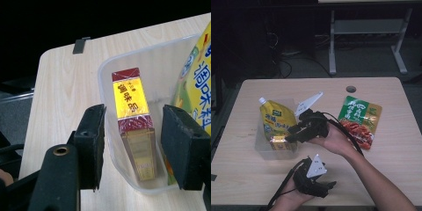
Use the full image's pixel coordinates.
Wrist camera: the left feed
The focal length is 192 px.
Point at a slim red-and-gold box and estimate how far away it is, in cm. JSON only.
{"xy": [131, 116], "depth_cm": 13.2}
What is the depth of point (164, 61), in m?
0.24
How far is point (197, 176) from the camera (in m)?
0.08
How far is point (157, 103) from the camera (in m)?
0.28
